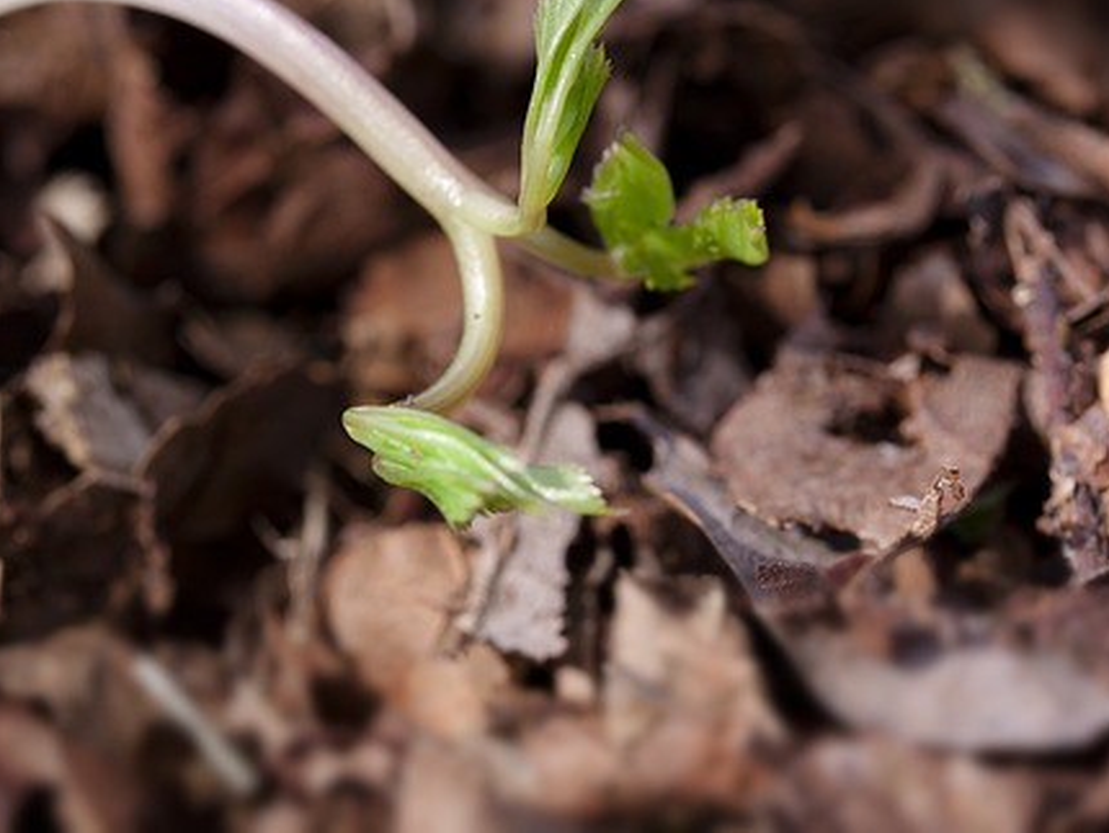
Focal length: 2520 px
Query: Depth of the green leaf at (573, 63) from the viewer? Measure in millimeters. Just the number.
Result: 132
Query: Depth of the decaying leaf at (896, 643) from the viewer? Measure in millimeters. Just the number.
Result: 144
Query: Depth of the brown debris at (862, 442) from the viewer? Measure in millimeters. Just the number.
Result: 141
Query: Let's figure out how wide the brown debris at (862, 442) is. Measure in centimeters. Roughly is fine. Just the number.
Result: 1
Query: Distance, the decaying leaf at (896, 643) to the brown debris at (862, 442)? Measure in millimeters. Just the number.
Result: 12
